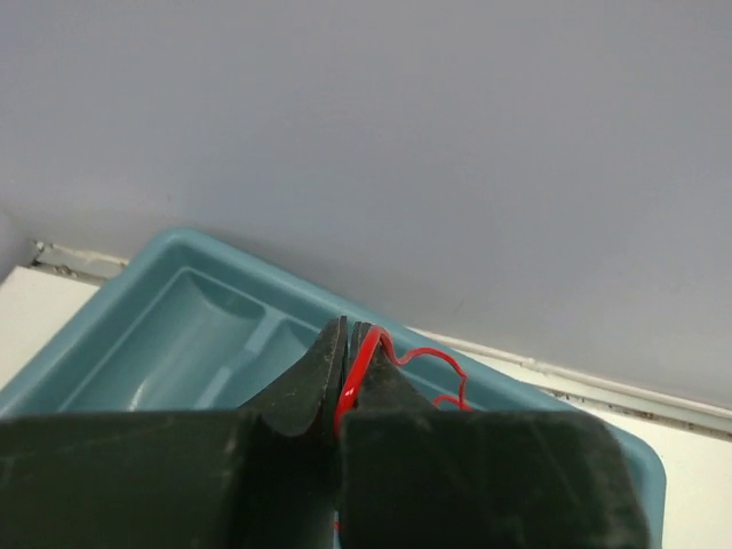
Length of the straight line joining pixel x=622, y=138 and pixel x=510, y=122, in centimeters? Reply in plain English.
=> As the crow flies, pixel x=622, y=138 to pixel x=510, y=122 is 6.8 centimeters.
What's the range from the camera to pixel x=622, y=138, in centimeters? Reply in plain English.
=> The depth of pixel x=622, y=138 is 27.0 centimeters.
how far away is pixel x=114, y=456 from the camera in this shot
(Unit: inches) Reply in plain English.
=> In camera coordinates, pixel x=114, y=456 has a depth of 1.3 inches.
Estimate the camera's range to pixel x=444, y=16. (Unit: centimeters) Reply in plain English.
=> Pixel x=444, y=16 lies at roughly 23.4 centimeters from the camera.
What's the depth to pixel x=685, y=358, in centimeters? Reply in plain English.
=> Pixel x=685, y=358 lies at roughly 45.7 centimeters from the camera.
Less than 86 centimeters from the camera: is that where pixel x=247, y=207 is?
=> yep
